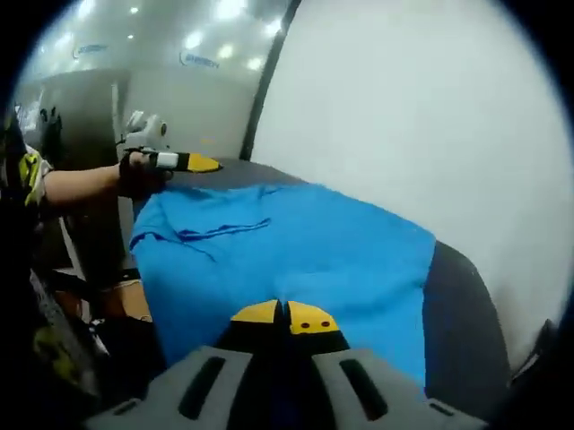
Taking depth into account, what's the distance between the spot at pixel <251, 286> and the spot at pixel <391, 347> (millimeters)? 132 mm
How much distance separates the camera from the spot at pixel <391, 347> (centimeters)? 10.4 cm
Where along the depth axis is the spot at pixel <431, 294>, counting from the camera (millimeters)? 187 mm
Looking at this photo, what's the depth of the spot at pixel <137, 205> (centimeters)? 24.5 cm
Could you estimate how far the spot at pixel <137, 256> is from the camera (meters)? 0.144 m
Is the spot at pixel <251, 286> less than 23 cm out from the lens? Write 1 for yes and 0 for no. 1
